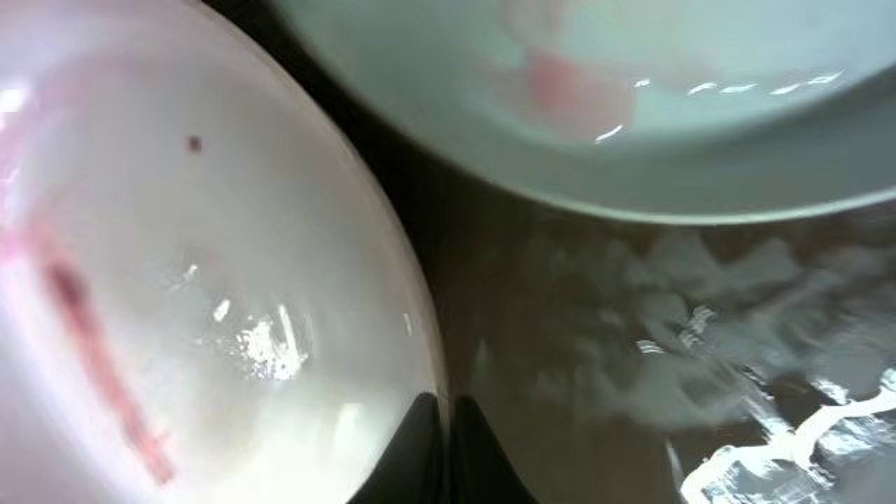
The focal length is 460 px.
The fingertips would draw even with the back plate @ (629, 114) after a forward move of 1.3 in.
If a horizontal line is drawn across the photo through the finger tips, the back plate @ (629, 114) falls above it.
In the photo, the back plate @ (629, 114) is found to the right of the gripper.
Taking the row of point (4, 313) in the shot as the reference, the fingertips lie below it.
